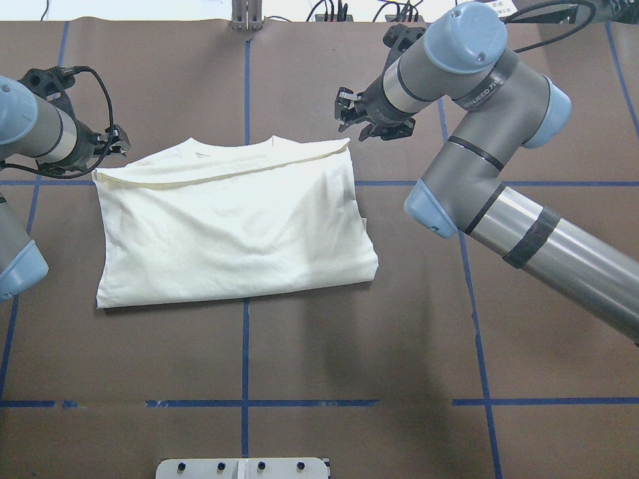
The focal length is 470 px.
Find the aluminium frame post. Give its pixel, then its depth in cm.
(246, 14), 99.1 cm
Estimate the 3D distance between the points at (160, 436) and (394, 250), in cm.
51.2
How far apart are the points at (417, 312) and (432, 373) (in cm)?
10.4
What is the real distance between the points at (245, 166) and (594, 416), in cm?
72.8
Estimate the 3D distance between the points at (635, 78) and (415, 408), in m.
0.86
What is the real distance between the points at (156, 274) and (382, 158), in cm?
49.3
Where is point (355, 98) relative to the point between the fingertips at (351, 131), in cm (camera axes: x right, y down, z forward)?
-1.6, -2.5, -11.0
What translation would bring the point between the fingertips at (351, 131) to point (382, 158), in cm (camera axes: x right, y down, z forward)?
8.2, 2.9, 10.3
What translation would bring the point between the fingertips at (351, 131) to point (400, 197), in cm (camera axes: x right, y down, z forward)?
10.7, 11.0, 7.0
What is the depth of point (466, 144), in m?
0.56
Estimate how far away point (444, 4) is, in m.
1.21
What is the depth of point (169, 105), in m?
0.96
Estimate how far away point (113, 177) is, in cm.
86.6
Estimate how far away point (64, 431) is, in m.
0.74
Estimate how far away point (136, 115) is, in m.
0.95
